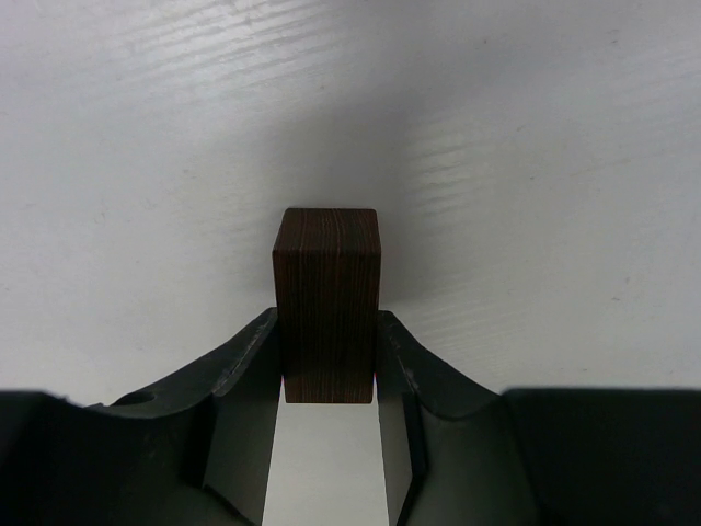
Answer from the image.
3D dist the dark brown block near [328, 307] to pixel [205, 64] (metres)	0.08
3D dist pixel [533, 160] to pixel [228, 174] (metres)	0.09
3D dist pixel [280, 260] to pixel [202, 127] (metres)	0.05
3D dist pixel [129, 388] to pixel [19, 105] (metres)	0.12
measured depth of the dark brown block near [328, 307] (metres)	0.12
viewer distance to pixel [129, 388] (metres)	0.18
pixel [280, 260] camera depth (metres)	0.12
